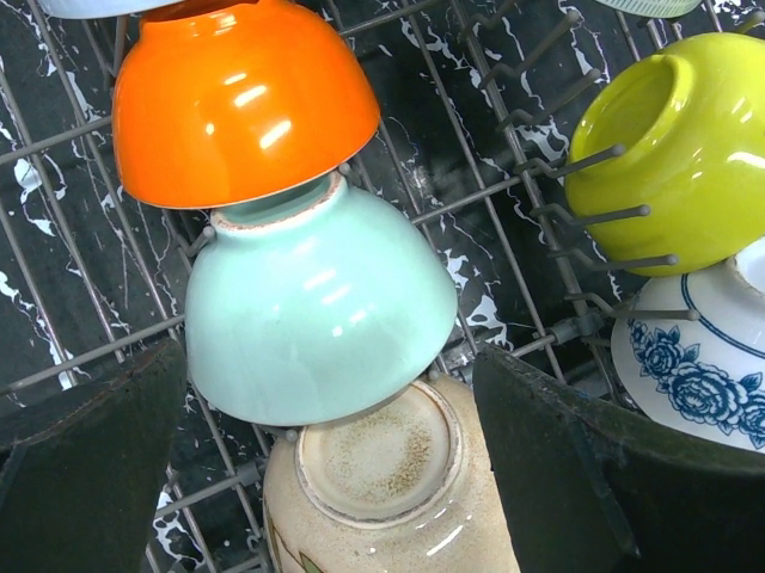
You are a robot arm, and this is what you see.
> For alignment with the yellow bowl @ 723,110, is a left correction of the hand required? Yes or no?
No
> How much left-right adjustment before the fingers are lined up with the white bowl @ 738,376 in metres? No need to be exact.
0.15 m to the right
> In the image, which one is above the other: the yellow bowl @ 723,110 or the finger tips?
The yellow bowl @ 723,110
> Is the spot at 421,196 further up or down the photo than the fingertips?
Up
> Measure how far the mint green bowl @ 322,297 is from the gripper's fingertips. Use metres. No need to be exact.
0.03 m
